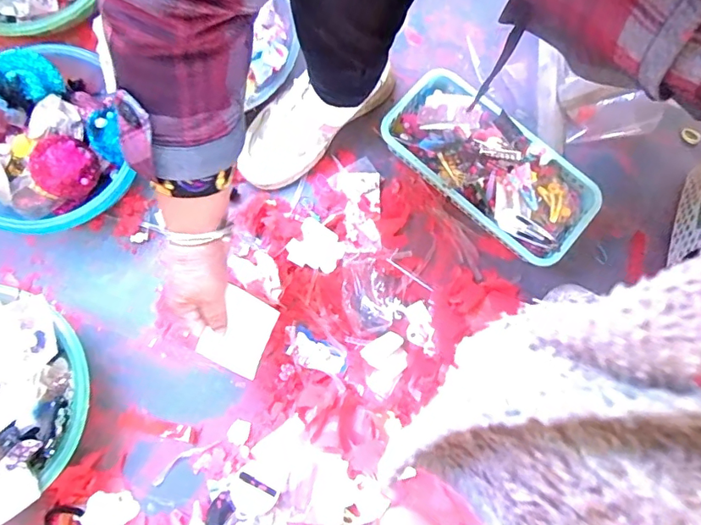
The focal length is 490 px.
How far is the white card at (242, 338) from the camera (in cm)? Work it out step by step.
Edges: (256, 297), (220, 366)
Real span ~ 8.0 cm
Span in the image = sqrt((256 - 220)**2 + (366 - 297)**2) = 78 px
Distance from the camera = focal length * real span / span in the image = 490 * 8.0 / 78 = 50.3 cm
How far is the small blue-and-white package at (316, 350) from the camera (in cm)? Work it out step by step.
Edges: (286, 329), (346, 366)
Real span ~ 8.3 cm
Span in the image = sqrt((346 - 286)**2 + (366 - 329)**2) = 70 px
Distance from the camera = focal length * real span / span in the image = 490 * 8.3 / 70 = 58.1 cm
